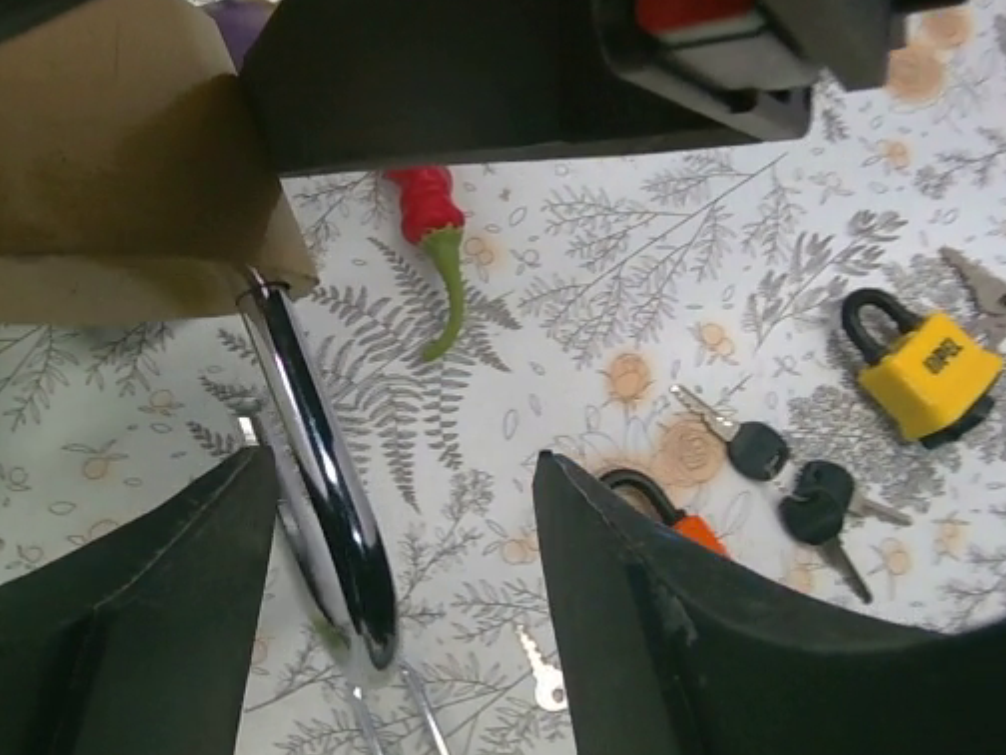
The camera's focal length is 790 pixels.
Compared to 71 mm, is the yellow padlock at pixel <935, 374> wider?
no
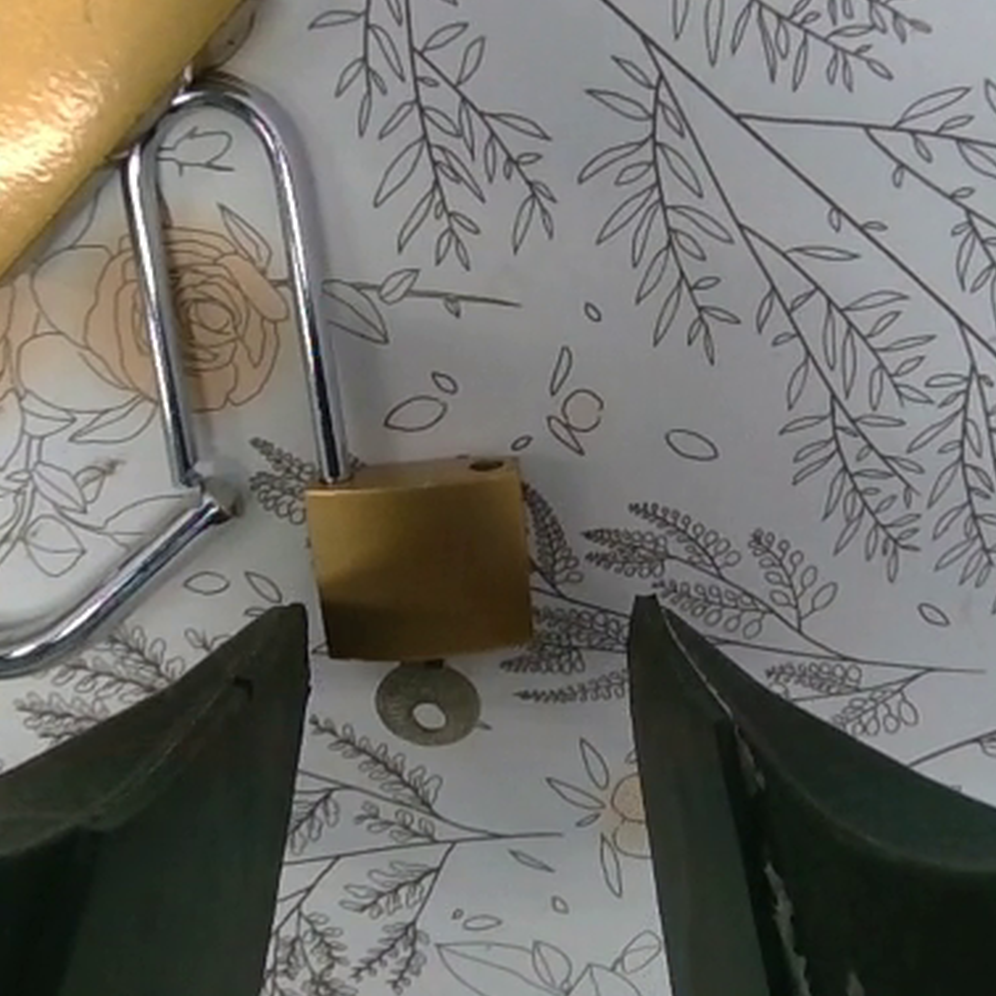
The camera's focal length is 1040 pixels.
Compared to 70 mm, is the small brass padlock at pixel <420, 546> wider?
no
